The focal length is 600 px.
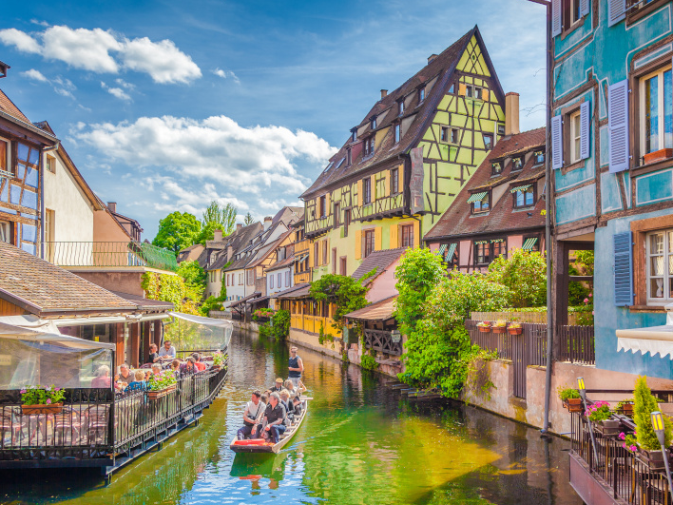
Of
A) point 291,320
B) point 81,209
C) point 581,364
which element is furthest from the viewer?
point 291,320

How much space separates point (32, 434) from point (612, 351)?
11.0 meters

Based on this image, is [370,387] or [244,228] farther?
[244,228]

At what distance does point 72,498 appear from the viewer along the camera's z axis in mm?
10568

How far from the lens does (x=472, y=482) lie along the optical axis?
36.3 feet

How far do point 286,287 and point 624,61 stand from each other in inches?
1628

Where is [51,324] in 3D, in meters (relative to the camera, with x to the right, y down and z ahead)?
(-5.81, 1.49, 12.78)

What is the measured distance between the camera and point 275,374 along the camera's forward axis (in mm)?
27490

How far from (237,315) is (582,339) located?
54971 mm

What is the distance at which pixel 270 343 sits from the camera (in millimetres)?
43790

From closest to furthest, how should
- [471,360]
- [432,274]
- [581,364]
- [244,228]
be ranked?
[581,364]
[471,360]
[432,274]
[244,228]

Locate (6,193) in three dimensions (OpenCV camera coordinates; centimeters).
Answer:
(-1012, -181, 1935)

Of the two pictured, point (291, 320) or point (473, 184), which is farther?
point (291, 320)

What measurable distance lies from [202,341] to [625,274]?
1694cm

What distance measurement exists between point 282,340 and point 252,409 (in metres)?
31.0

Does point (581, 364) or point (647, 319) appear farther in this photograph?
point (581, 364)

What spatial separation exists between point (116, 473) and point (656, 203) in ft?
37.2

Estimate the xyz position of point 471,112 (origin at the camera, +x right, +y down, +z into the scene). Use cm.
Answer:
(710, -730, 3101)

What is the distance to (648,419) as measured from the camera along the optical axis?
21.2ft

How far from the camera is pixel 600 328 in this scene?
12.1 meters

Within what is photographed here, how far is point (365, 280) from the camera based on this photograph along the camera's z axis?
30818mm

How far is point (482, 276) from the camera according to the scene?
19.8 m

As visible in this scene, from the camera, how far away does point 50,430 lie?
11205 mm
